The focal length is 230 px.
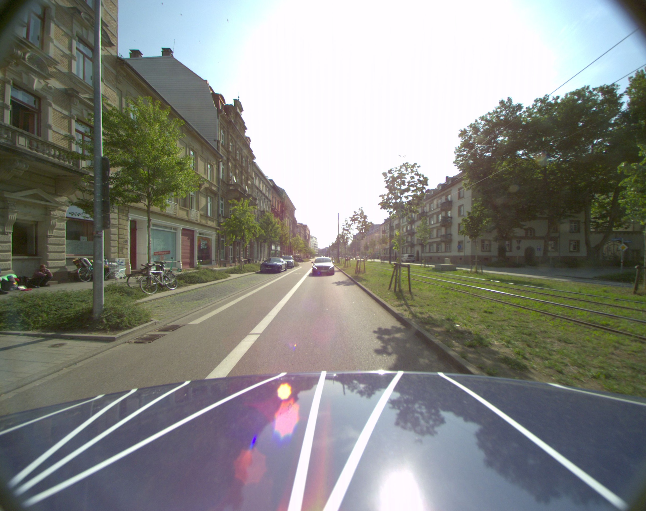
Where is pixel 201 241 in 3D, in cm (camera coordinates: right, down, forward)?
(-1183, -156, 2183)

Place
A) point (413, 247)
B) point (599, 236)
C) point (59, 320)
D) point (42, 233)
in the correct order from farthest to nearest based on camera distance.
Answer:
point (413, 247), point (599, 236), point (42, 233), point (59, 320)

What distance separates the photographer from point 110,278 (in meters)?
12.1

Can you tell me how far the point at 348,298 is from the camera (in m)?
8.62

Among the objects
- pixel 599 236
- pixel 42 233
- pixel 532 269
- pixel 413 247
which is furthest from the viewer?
pixel 413 247

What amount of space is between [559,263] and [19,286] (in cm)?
4714

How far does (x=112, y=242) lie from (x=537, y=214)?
1707 inches

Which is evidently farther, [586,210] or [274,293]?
[586,210]

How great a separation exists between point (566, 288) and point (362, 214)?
12472 millimetres

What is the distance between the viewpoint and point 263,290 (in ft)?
38.0

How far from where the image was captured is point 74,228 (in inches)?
488

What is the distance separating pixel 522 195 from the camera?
26068 millimetres

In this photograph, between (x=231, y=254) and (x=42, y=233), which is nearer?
(x=42, y=233)

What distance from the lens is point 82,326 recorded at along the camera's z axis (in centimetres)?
469

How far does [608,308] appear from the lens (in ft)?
22.8

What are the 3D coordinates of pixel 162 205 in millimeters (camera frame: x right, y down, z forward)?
(-6896, -2249, 9680)

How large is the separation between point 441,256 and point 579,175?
22.1 metres

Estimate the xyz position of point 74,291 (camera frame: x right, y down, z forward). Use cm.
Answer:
(-997, 132, 905)

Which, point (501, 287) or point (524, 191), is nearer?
point (501, 287)

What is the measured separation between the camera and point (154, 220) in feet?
50.9

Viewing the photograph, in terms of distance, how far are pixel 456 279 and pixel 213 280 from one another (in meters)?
15.3

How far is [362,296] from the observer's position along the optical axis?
888 centimetres

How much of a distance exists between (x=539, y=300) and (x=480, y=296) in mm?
1736
